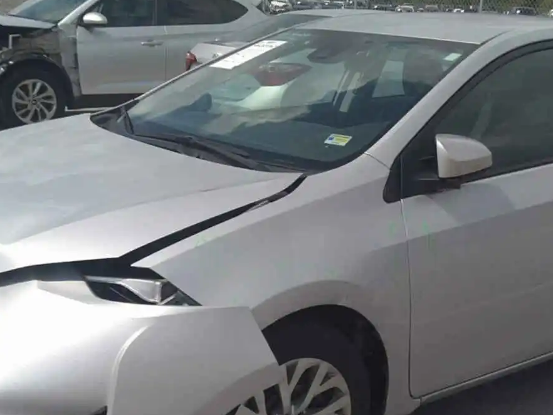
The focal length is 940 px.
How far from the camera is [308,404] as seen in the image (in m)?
3.14

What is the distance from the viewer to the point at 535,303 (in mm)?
3780

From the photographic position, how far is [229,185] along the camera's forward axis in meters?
3.25

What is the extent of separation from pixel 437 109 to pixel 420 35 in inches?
25.2

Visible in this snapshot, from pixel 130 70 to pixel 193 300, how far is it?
8702 millimetres

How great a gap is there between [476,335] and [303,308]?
35.6 inches

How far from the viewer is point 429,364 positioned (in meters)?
3.48

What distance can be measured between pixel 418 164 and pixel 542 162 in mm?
718

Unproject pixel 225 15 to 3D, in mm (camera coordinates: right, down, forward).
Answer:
(-630, -2406, 12025)

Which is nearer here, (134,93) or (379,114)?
(379,114)

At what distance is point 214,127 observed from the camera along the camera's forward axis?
3.96m

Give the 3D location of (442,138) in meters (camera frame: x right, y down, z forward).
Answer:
(0.60, -0.25, 3.38)

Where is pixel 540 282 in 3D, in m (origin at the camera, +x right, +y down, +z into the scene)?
(1.08, 0.31, 3.76)

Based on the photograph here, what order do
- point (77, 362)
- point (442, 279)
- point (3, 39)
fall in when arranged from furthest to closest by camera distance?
1. point (3, 39)
2. point (442, 279)
3. point (77, 362)

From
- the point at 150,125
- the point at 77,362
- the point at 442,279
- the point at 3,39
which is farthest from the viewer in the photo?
the point at 3,39

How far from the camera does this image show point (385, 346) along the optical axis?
10.9 ft

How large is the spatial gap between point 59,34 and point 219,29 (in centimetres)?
215

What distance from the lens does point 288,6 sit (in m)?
18.9

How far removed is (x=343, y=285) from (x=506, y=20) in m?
1.95

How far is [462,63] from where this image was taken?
3750mm

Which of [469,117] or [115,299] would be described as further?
[469,117]

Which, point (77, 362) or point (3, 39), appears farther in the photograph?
point (3, 39)

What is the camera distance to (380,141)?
3.44 m
